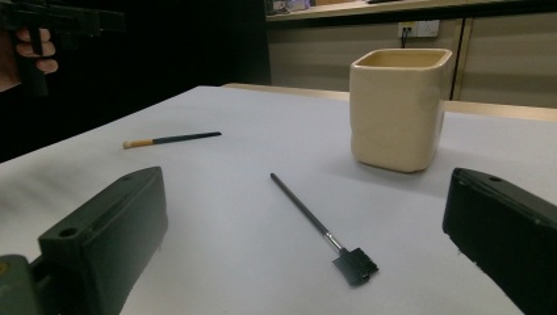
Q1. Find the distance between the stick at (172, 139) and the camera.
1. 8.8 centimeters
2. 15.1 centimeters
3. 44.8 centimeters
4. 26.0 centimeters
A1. 3.

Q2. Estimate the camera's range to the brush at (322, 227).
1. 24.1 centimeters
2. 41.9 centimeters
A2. 1.

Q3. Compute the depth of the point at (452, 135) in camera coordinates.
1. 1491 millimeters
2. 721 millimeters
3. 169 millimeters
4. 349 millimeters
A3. 4.

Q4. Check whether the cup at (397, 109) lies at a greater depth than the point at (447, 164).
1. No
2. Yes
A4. 1.

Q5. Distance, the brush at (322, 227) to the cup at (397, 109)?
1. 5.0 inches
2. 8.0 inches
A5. 1.

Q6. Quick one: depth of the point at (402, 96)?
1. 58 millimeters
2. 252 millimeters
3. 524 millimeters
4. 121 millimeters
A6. 2.

